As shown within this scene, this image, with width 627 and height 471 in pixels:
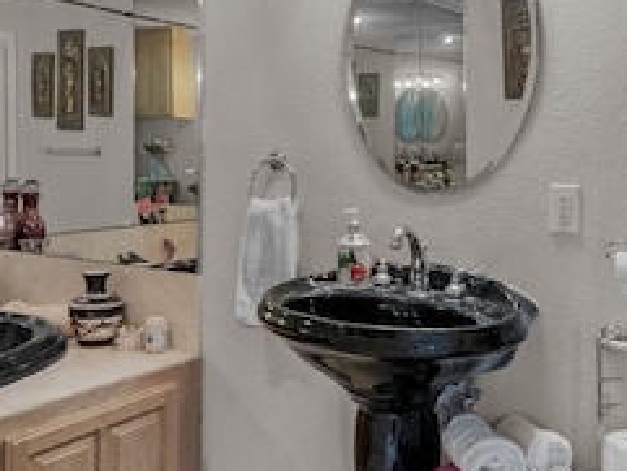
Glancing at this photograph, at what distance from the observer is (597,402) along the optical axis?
6.30 feet

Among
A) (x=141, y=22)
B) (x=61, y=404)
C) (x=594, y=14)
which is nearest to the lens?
(x=594, y=14)

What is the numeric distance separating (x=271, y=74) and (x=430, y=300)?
37.3 inches

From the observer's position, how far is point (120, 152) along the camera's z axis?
294 centimetres

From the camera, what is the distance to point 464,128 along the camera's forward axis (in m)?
2.11

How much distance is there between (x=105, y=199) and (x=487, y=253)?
1.56m

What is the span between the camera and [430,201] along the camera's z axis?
2.19 metres

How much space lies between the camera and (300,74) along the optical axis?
2.42 m

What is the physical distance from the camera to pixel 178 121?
2.76m

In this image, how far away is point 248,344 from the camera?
2590 millimetres

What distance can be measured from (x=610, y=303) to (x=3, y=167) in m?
2.38

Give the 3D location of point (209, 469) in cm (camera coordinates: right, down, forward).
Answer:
(-34, 78, 276)

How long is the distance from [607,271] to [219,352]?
1328mm

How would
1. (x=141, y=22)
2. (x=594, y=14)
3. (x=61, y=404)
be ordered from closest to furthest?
(x=594, y=14) < (x=61, y=404) < (x=141, y=22)

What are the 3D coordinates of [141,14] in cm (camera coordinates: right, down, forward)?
(-61, -81, 284)

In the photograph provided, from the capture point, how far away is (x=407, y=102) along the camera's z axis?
222 cm

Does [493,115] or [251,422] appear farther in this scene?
[251,422]

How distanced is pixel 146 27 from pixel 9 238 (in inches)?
40.9

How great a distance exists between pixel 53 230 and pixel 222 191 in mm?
886

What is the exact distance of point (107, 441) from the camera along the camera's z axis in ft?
7.97

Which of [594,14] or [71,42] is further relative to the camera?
[71,42]

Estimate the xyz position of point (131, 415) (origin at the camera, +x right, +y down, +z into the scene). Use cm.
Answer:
(-54, 53, 250)
